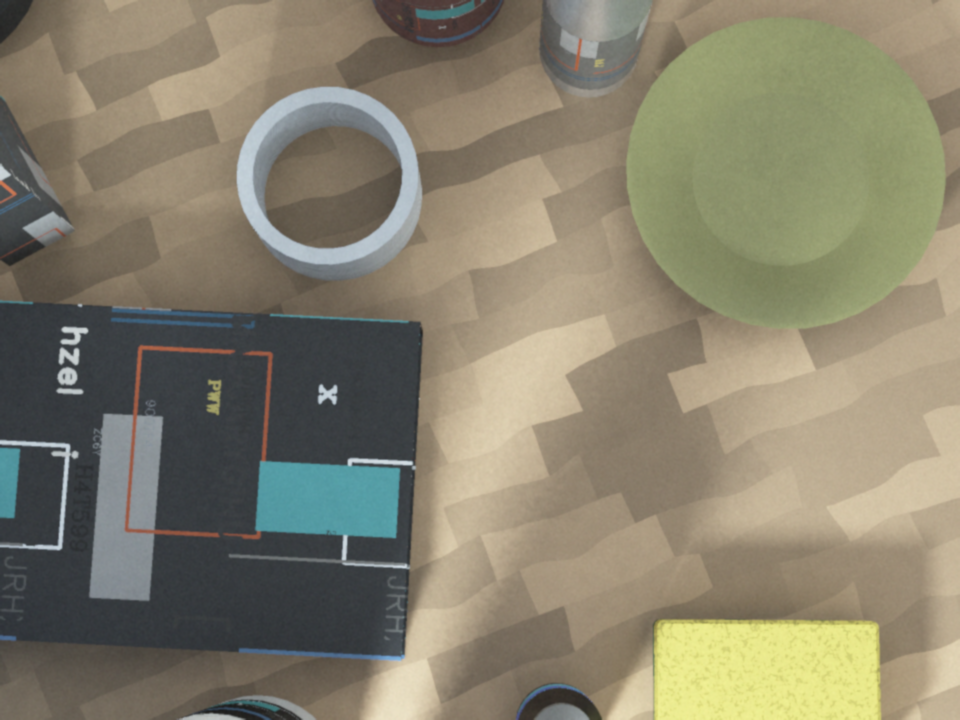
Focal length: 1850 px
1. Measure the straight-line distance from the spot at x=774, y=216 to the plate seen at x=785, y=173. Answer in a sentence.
The distance separating the spot at x=774, y=216 and the plate seen at x=785, y=173 is roughly 1 inch.
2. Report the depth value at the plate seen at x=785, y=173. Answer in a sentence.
The distance between the lens and the plate seen at x=785, y=173 is 38 inches.
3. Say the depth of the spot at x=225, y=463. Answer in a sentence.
The camera is separated from the spot at x=225, y=463 by 37 inches.
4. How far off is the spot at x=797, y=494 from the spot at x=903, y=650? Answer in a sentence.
Measured in 3D, the distance from the spot at x=903, y=650 to the spot at x=797, y=494 is 4 inches.
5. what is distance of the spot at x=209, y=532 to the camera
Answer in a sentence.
From the viewpoint of this photo, the spot at x=209, y=532 is 36 inches away.
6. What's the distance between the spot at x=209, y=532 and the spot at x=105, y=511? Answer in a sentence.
Between the spot at x=209, y=532 and the spot at x=105, y=511, the distance is 2 inches.
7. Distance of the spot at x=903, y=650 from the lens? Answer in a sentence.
The distance from the camera to the spot at x=903, y=650 comes out to 37 inches.
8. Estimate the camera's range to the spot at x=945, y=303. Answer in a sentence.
The spot at x=945, y=303 has a depth from the camera of 38 inches.
